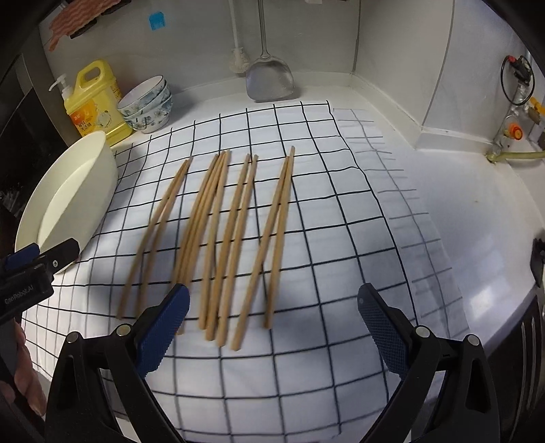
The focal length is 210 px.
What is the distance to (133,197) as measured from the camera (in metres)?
0.260

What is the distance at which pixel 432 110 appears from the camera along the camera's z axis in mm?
226

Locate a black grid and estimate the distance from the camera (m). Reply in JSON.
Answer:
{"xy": [306, 211], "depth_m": 0.228}

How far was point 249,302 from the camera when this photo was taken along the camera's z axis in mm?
182

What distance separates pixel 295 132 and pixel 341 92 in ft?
0.754

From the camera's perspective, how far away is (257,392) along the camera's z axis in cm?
13.9

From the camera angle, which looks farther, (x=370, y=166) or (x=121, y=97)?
(x=121, y=97)

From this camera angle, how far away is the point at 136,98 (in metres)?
0.306

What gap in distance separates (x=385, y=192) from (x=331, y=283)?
0.457 ft

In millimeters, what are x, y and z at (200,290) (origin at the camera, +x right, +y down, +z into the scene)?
(-71, 57, 190)

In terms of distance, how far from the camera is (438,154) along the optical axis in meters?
0.276

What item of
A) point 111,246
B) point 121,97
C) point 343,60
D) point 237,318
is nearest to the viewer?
point 237,318

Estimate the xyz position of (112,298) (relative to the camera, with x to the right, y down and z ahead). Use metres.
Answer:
(-0.190, 0.077, 0.186)

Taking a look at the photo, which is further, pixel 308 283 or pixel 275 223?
pixel 275 223

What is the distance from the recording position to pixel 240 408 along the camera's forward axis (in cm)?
13.1

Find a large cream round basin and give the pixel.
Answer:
(64,201)

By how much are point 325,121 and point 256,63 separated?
7.23 inches

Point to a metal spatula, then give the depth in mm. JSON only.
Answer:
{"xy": [269, 78], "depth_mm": 317}

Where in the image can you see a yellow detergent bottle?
(95, 98)

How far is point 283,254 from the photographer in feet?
0.675

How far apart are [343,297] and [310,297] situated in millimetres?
31
